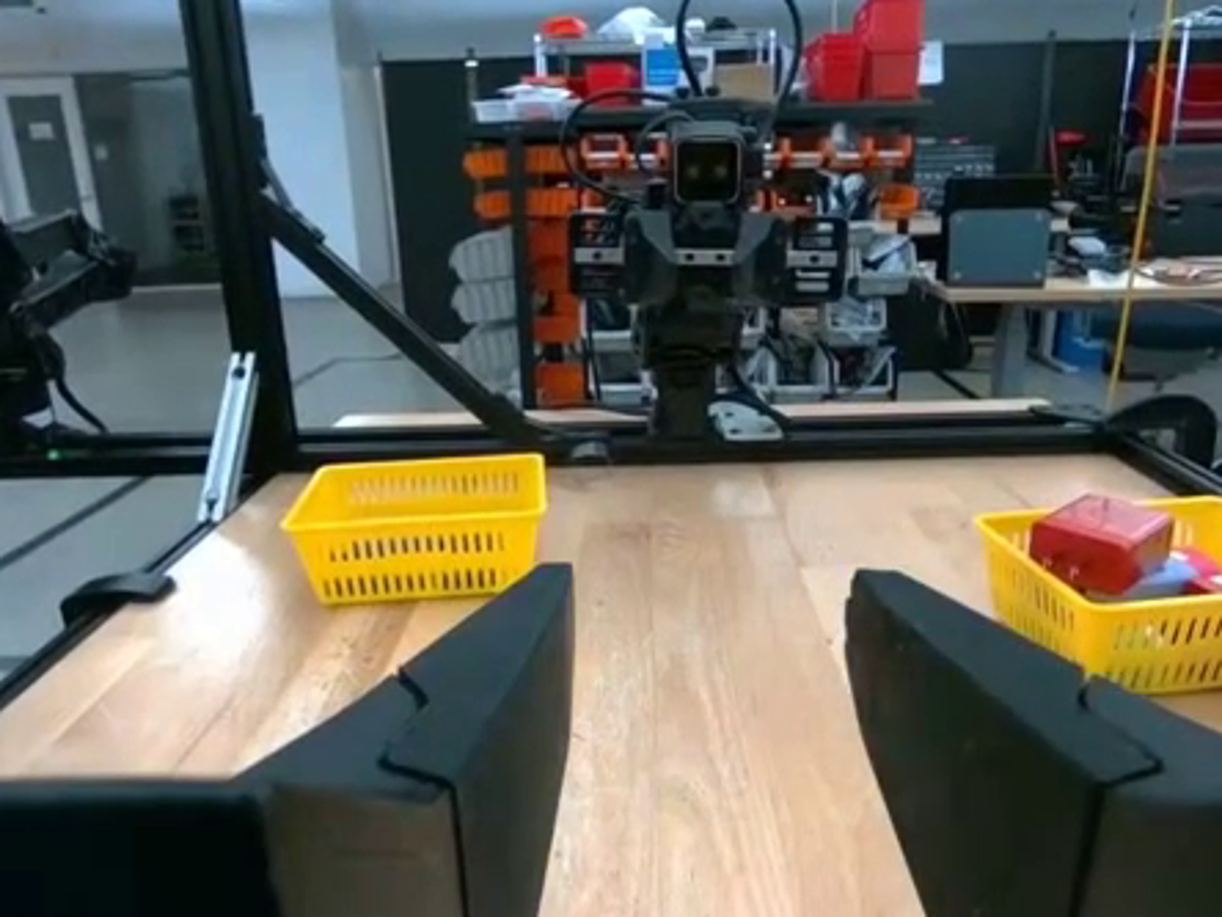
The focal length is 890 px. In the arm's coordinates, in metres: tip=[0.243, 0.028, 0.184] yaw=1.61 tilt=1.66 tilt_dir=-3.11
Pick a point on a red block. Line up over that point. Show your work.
Red block: pixel (1102, 541)
Going straight down, the gripper lands: below the image
Gap right in the image ≈ 0.210 m
Gap up in the image ≈ 0.289 m
Image right, in the arm's axes = (cos(yaw), sin(yaw)) = (cos(1.61), sin(1.61)) = (-0.039, 0.999)
Image up, in the arm's axes = (-sin(yaw), cos(yaw)) = (-0.999, -0.039)
Move = gap right · image right + gap up · image up = 0.210 · (-0.039, 0.999) + 0.289 · (-0.999, -0.039) = (-0.297, 0.199) m
Target = tip + move = (0.243, 0.028) + (-0.297, 0.199) = (-0.054, 0.227) m
Length of the move = √((-0.297)² + 0.199²) = 0.358 m
Lined up before moving (within 0.02 m)? 0.358 ≥ 0.02, so no
